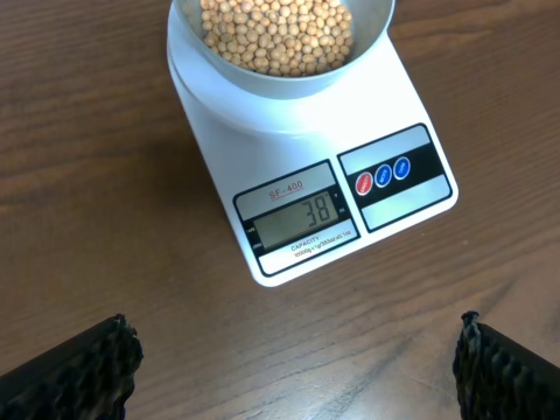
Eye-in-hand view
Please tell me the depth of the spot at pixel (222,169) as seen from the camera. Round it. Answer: 9 inches
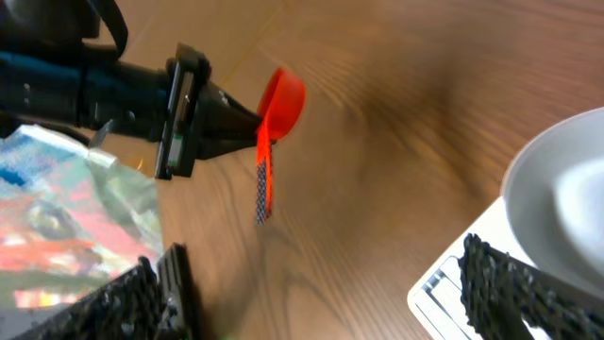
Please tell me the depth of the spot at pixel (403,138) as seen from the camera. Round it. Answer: 14 inches
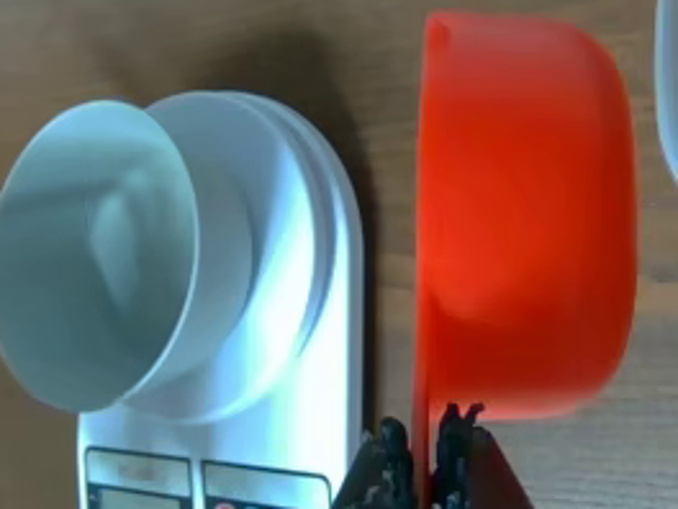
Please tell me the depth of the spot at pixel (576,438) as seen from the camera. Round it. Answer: 12 inches
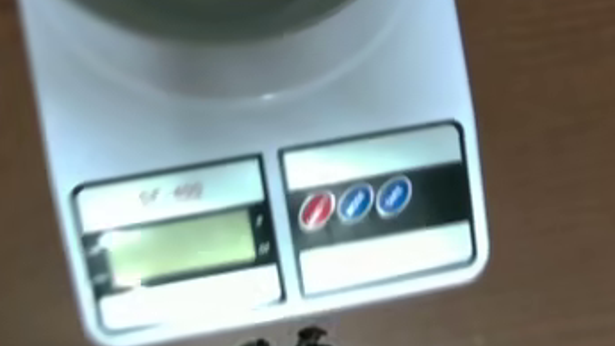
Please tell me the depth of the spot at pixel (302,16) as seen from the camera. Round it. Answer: 6 inches
